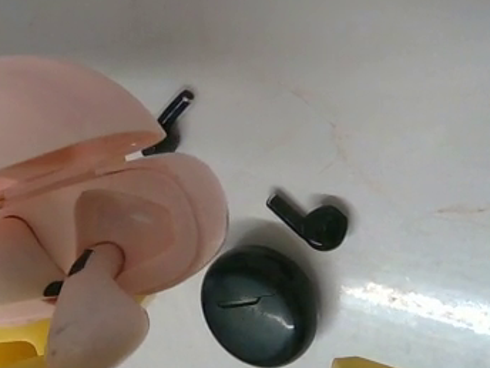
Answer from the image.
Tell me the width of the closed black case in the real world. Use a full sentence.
The real width of the closed black case is roughly 4.5 cm.
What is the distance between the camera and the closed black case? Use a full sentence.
From the viewpoint of this photo, the closed black case is 21.1 cm away.
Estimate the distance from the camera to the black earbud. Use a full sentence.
The distance from the camera to the black earbud is 20.4 cm.
